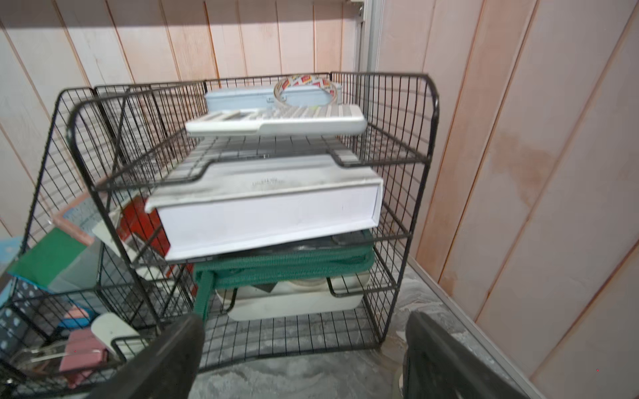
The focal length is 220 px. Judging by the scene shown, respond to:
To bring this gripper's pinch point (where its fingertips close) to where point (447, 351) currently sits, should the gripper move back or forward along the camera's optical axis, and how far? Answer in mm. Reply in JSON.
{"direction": "back", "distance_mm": 25}

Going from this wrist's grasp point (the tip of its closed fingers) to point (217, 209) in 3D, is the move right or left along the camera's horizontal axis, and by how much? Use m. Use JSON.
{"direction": "left", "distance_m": 0.066}

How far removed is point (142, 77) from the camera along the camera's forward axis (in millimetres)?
377

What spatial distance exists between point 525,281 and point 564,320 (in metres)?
0.041

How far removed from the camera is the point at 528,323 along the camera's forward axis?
0.851ft

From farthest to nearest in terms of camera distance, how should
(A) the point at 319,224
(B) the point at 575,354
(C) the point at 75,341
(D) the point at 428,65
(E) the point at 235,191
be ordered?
(D) the point at 428,65 > (C) the point at 75,341 > (B) the point at 575,354 > (A) the point at 319,224 > (E) the point at 235,191

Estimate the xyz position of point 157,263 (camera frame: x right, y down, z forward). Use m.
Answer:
(-0.114, 0.047, 0.168)

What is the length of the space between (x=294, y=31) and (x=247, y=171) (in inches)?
13.52

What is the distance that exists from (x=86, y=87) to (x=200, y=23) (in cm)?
20.4

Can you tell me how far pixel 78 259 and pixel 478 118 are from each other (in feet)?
1.688

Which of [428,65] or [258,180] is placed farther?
[428,65]

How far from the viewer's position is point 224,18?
376 mm

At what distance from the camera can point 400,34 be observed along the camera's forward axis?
14.69 inches

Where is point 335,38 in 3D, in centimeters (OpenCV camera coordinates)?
(5.2, -28.7, 43.4)

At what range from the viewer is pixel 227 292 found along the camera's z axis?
0.216 meters

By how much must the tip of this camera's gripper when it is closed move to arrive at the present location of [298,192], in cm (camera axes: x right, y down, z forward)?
(-0.8, -5.4, 7.2)

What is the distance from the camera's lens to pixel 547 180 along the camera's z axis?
0.738 feet

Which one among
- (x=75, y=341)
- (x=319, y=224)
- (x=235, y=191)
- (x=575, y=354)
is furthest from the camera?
(x=75, y=341)

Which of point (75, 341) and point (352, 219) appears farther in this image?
point (75, 341)

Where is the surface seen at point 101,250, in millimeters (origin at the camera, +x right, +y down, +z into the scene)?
(-265, 64, 285)

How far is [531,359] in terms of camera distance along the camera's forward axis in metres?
0.262

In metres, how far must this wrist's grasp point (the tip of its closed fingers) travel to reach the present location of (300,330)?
0.205

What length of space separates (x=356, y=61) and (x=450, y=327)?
0.457 m

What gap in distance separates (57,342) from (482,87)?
0.591m

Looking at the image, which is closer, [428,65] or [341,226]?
[341,226]

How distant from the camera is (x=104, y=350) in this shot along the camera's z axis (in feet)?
0.800

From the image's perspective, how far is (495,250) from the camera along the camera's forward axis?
0.283 metres
